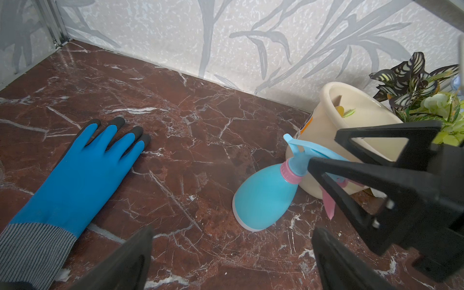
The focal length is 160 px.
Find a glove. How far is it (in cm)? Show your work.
Pixel: (82, 175)
Edges: (41, 185), (92, 219)
Apparent size = sqrt((92 - 41)**2 + (219 - 185)**2) = 61 px
Actual size ~ 8.3 cm
Depth = focal length * actual size / apparent size = 160 * 8.3 / 61 = 21.8 cm
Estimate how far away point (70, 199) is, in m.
0.221
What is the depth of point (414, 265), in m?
0.114
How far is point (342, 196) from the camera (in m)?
0.143
